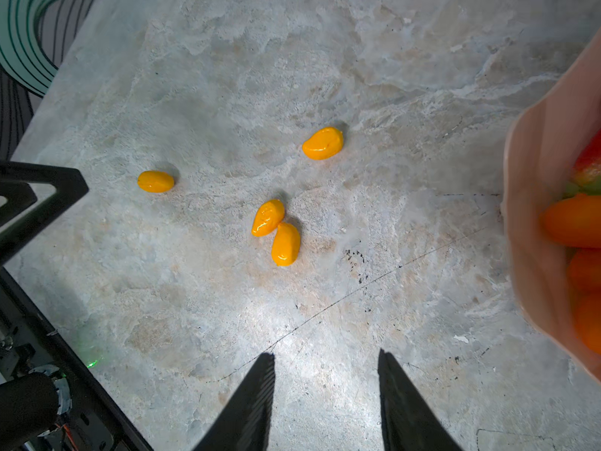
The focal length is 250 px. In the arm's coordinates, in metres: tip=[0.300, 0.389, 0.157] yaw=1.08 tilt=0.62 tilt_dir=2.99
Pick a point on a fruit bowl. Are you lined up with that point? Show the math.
Fruit bowl: at (552, 130)
Where the gripper would land if it went straight down: (357, 298)
Error right in the picture ≈ 0.141 m
Error up in the picture ≈ 0.117 m
Picture right, in the arm's axes = (cos(yaw), sin(yaw)) = (cos(1.08), sin(1.08)) = (0.471, 0.882)
Picture up, in the arm's axes = (-sin(yaw), cos(yaw)) = (-0.882, 0.471)
Move = error right × picture right + error up × picture up = 0.141 × (0.471, 0.882) + 0.117 × (-0.882, 0.471) = (-0.037, 0.179) m
Goal = tip + move = (0.300, 0.389) + (-0.037, 0.179) = (0.263, 0.568) m
Length of the move = √((-0.037)² + 0.179²) = 0.183 m
Lined up (within 0.02 m)? 0.183 ≥ 0.02, so no
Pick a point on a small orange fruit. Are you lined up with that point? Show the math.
Small orange fruit: at (585, 221)
Where the gripper would land if it went straight down: (357, 298)
Error right in the picture ≈ 0.145 m
Error up in the picture ≈ 0.056 m
Picture right, in the arm's axes = (cos(yaw), sin(yaw)) = (cos(1.08), sin(1.08)) = (0.471, 0.882)
Picture up, in the arm's axes = (-sin(yaw), cos(yaw)) = (-0.882, 0.471)
Move = error right × picture right + error up × picture up = 0.145 × (0.471, 0.882) + 0.056 × (-0.882, 0.471) = (0.019, 0.154) m
Goal = tip + move = (0.300, 0.389) + (0.019, 0.154) = (0.319, 0.543) m
Length of the move = √(0.019² + 0.154²) = 0.155 m
Lined up (within 0.02 m)? 0.155 ≥ 0.02, so no
